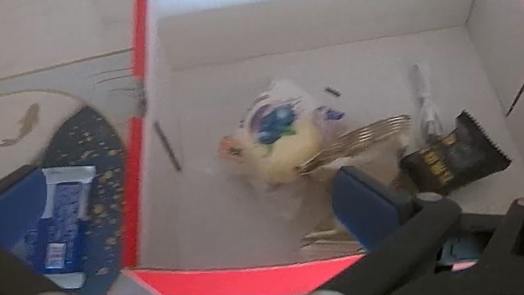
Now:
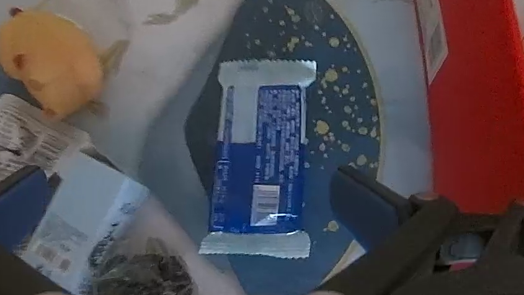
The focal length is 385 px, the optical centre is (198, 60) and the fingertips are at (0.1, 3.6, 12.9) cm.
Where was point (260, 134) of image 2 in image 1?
[54, 212]
